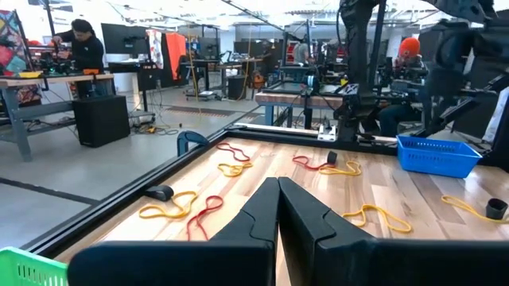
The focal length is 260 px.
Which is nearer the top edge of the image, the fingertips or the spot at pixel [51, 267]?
the fingertips
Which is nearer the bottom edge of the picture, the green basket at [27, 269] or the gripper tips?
the green basket at [27, 269]
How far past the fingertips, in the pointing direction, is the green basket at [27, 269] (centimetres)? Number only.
9.5
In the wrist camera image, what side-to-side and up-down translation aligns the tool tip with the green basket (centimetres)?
left 23.3 / down 14.3
